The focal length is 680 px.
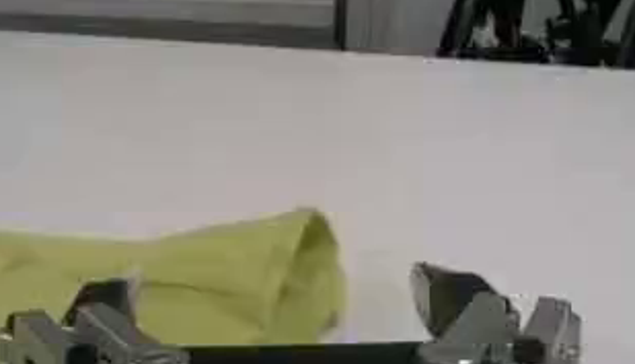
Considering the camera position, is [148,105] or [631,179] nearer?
[631,179]

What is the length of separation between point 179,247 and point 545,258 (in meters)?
0.175

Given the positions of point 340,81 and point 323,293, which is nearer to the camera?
point 323,293

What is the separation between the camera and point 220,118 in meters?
0.486

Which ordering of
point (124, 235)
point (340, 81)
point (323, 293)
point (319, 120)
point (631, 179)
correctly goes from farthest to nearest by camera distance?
point (340, 81) → point (319, 120) → point (631, 179) → point (124, 235) → point (323, 293)

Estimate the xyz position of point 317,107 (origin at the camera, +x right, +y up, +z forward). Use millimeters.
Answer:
(-1, 55, 507)

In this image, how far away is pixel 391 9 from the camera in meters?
1.486

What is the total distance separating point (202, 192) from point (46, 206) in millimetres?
86

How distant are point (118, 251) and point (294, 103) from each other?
22.5cm

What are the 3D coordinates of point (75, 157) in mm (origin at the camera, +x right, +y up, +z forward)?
(-154, 16, 421)

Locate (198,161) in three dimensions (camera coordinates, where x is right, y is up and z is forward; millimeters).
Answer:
(-75, 13, 422)

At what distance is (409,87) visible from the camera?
21.58 inches

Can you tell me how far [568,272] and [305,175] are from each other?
0.155 meters

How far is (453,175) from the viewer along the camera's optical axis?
41.3 centimetres

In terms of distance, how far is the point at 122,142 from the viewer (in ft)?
1.450

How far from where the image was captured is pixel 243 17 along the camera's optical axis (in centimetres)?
106.6

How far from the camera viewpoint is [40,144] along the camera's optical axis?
1.440 ft

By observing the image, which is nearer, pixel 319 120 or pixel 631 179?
pixel 631 179

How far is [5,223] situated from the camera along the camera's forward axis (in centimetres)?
34.8

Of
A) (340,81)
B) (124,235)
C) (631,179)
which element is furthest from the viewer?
(340,81)

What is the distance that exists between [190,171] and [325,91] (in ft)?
0.557

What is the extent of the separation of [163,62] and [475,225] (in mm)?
351

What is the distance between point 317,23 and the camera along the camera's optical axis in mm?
1047
